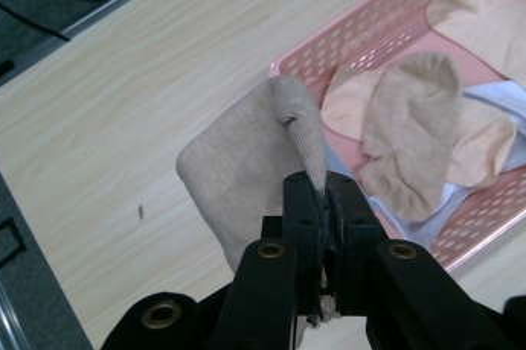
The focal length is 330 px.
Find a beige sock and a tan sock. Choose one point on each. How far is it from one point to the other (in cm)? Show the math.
Beige sock: pixel (412, 114), depth ≈ 31.9 cm
Tan sock: pixel (487, 127), depth ≈ 30.6 cm
Offset across the image ≈ 6.7 cm
Depth offset = 31.9 - 30.6 = 1.3 cm
Straight-line distance = √(offset across the image² + depth offset²) = √(6.7² + 1.3²) = 6.8 cm
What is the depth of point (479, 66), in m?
0.34
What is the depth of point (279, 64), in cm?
27.0
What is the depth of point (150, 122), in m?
0.36
